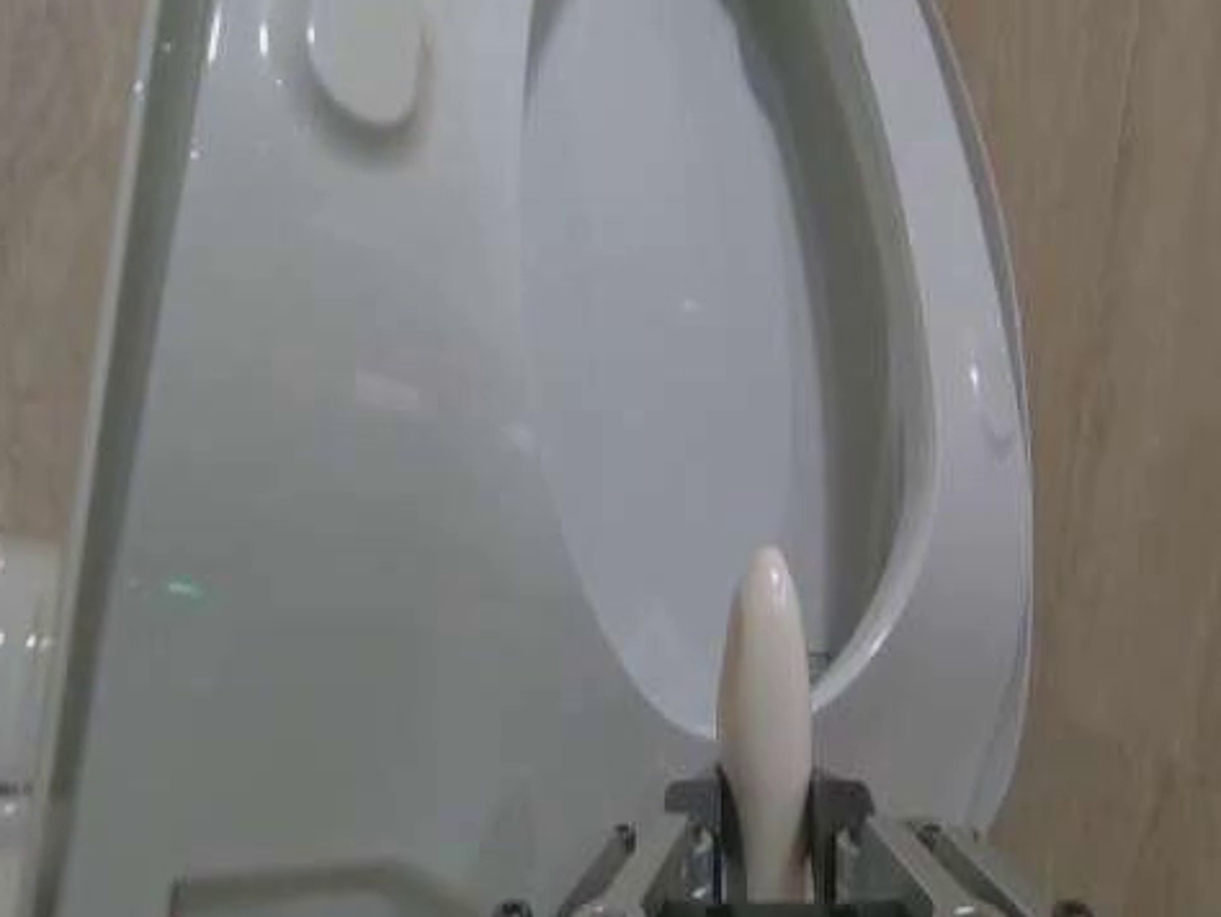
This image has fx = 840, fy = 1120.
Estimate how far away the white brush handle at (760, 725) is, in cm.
18.7
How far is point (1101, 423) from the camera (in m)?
0.706
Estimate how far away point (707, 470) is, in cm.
38.2
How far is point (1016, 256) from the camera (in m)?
0.787
